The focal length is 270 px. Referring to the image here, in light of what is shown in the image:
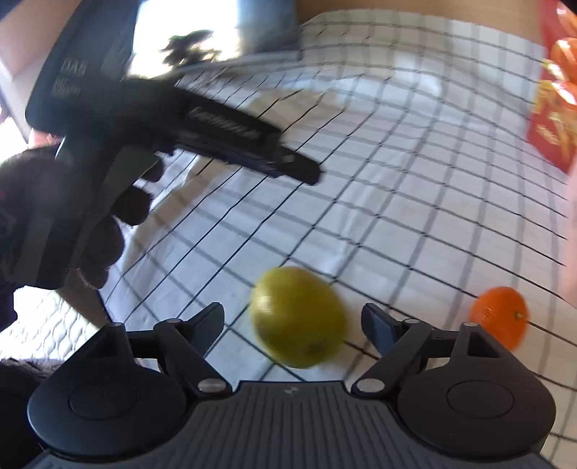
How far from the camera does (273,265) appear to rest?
0.765 feet

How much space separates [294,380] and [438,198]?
0.706ft

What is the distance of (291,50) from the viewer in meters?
0.347

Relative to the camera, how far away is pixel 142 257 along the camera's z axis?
27.3 centimetres

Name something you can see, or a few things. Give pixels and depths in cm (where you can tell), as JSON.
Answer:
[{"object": "checked cloth", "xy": [415, 188], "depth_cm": 25.6}, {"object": "loose orange", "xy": [500, 316], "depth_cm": 12.5}, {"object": "yellow-green fruit", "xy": [298, 316]}]

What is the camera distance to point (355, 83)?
37.9 cm

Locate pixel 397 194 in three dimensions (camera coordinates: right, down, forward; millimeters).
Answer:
(107, -49, 256)

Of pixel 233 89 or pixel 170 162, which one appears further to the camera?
pixel 233 89

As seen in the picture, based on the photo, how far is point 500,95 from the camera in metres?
0.273

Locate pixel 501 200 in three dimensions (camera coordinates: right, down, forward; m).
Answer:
(0.226, -0.046, 0.223)

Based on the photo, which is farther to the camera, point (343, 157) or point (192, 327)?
point (343, 157)

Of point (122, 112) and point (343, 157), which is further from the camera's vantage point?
point (343, 157)

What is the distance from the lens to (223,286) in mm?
229

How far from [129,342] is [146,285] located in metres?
0.203

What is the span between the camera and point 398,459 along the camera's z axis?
3.4 centimetres

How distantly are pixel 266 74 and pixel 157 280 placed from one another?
49.3cm

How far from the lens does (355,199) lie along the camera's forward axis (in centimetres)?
26.2

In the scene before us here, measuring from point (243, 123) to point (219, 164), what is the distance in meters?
0.256
